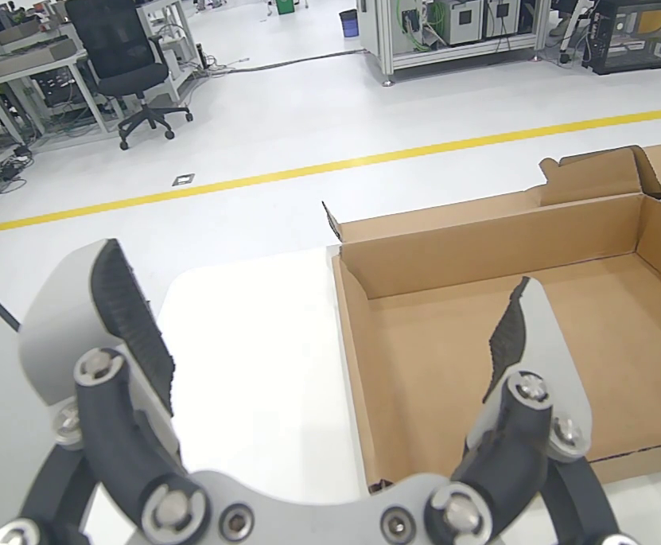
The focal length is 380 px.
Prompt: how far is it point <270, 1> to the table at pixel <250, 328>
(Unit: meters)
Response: Around 6.709 meters.

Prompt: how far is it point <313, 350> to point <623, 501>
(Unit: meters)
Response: Around 0.259 meters.

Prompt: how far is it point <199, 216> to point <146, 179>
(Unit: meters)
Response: Around 0.706 meters.

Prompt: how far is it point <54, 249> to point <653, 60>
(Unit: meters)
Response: Around 3.897 meters.

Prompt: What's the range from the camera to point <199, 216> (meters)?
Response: Looks like 1.928 meters.

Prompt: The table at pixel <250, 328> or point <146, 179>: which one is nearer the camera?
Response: The table at pixel <250, 328>, I think.

